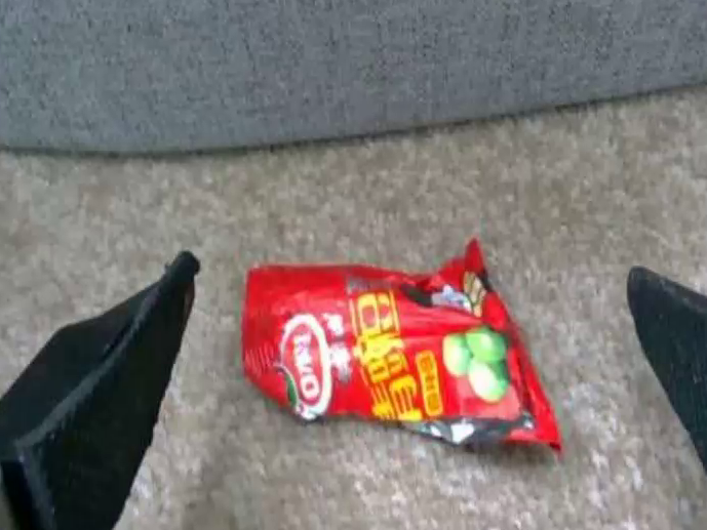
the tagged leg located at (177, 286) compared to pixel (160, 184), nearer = Tagged leg not visible.
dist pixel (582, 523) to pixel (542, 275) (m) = 0.056
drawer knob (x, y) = Not in frame.
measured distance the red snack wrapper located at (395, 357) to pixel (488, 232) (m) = 0.055
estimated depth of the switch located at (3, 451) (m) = Not in frame.
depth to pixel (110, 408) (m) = 0.089
